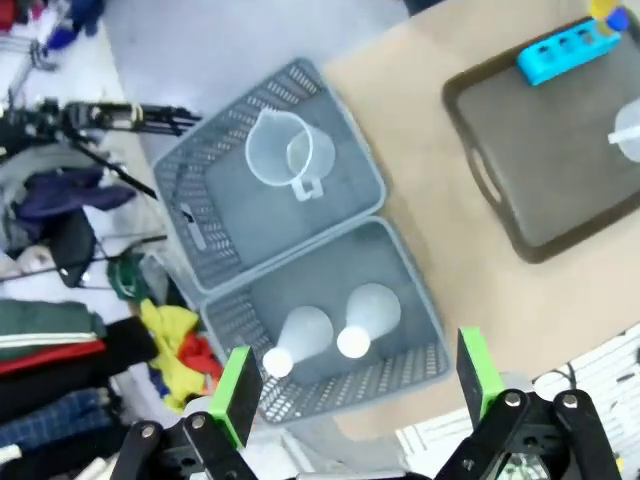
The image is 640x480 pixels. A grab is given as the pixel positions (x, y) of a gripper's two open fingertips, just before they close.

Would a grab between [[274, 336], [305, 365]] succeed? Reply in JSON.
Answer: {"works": true}

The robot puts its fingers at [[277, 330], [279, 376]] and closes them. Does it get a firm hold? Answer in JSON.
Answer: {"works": true}

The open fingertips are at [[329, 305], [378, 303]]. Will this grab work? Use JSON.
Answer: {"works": false, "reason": "misses"}

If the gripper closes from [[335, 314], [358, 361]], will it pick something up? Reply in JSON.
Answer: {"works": true}

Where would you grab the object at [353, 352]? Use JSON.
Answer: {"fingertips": [[338, 323], [377, 346]]}

